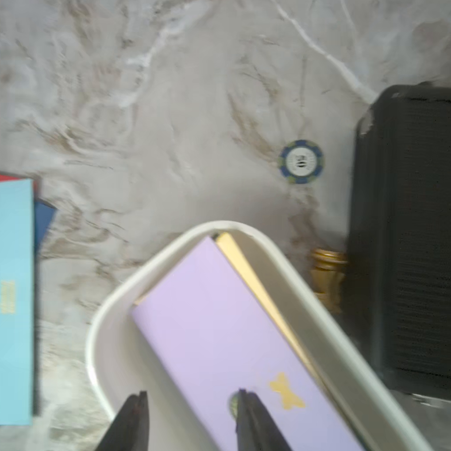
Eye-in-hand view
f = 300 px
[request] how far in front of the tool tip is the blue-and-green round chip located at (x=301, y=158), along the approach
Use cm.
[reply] about 22.2 cm
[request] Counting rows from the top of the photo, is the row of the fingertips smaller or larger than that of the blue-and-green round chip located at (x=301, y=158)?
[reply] larger
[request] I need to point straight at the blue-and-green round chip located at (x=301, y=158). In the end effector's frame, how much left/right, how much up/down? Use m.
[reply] right 0.100 m / up 0.026 m
